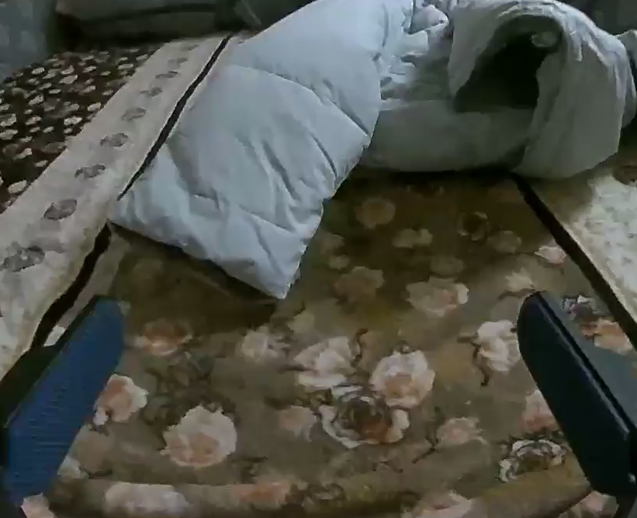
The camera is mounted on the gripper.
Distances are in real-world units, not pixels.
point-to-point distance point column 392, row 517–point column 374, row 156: 13.0 inches
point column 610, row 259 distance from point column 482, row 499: 9.3 inches
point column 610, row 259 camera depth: 13.4 inches
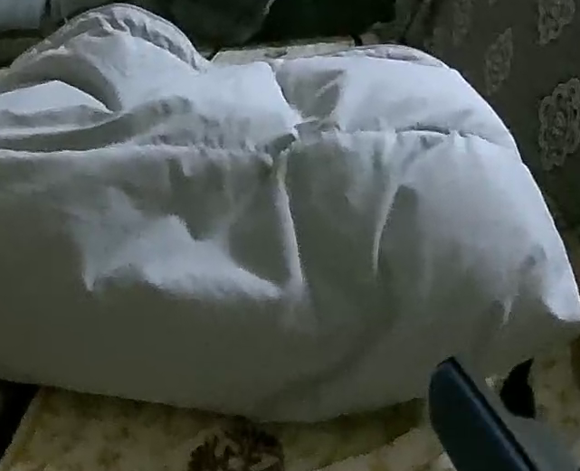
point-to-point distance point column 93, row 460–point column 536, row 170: 16.6 inches
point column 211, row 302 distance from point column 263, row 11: 39.9 inches
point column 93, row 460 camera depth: 10.3 inches
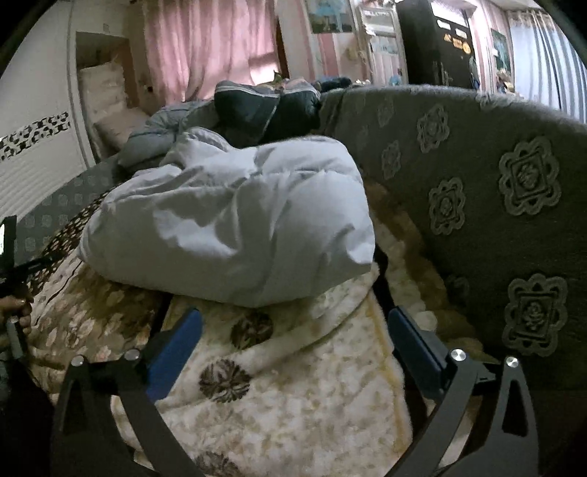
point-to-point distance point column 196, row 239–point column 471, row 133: 13.1 inches
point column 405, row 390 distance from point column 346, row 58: 95.5 inches
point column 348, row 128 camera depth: 24.4 inches
